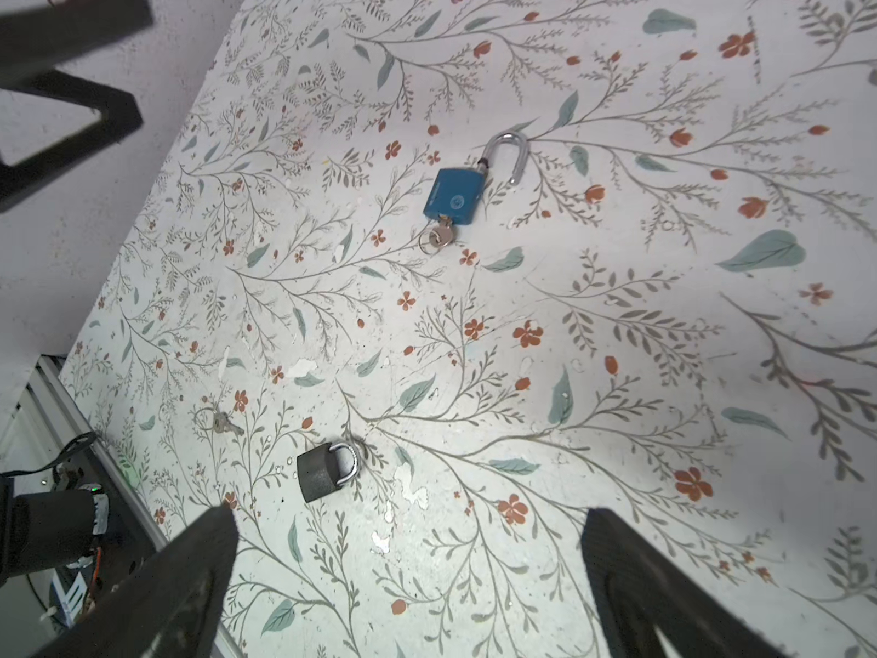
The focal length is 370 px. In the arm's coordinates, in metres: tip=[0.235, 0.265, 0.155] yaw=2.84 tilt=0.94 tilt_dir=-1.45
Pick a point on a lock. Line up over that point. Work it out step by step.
Lock: pixel (452, 193)
Where the gripper would land: (525, 495)
Error right in the picture ~ -0.027 m
Error up in the picture ~ 0.188 m
Picture right, in the arm's axes = (cos(yaw), sin(yaw)) = (cos(2.84), sin(2.84)) = (-0.955, 0.297)
Picture up, in the arm's axes = (-sin(yaw), cos(yaw)) = (-0.297, -0.955)
Move = error right * picture right + error up * picture up = -0.027 * (-0.955, 0.297) + 0.188 * (-0.297, -0.955) = (-0.030, -0.188) m
Target = tip + move = (0.235, 0.265) + (-0.030, -0.188) = (0.205, 0.077) m
Length of the move = sqrt((-0.030)**2 + (-0.188)**2) = 0.190 m
Already lined up (within 0.02 m)? 0.190 >= 0.02, so no
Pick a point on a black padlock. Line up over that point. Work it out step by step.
Black padlock: pixel (325, 470)
Where the gripper would land: (525, 495)
Error right in the picture ~ -0.133 m
Error up in the picture ~ 0.012 m
Picture right, in the arm's axes = (cos(yaw), sin(yaw)) = (cos(2.84), sin(2.84)) = (-0.955, 0.297)
Picture up, in the arm's axes = (-sin(yaw), cos(yaw)) = (-0.297, -0.955)
Move = error right * picture right + error up * picture up = -0.133 * (-0.955, 0.297) + 0.012 * (-0.297, -0.955) = (0.123, -0.051) m
Target = tip + move = (0.235, 0.265) + (0.123, -0.051) = (0.358, 0.214) m
Length of the move = sqrt(0.123**2 + (-0.051)**2) = 0.133 m
Already lined up (within 0.02 m)? 0.133 >= 0.02, so no
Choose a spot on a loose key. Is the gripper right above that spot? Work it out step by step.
Loose key: pixel (222, 421)
Where the gripper would land: (525, 495)
Error right in the picture ~ -0.263 m
Error up in the picture ~ 0.051 m
Picture right, in the arm's axes = (cos(yaw), sin(yaw)) = (cos(2.84), sin(2.84)) = (-0.955, 0.297)
Picture up, in the arm's axes = (-sin(yaw), cos(yaw)) = (-0.297, -0.955)
Move = error right * picture right + error up * picture up = -0.263 * (-0.955, 0.297) + 0.051 * (-0.297, -0.955) = (0.236, -0.127) m
Target = tip + move = (0.235, 0.265) + (0.236, -0.127) = (0.471, 0.138) m
Length of the move = sqrt(0.236**2 + (-0.127)**2) = 0.268 m
Lined up (within 0.02 m)? 0.268 >= 0.02, so no
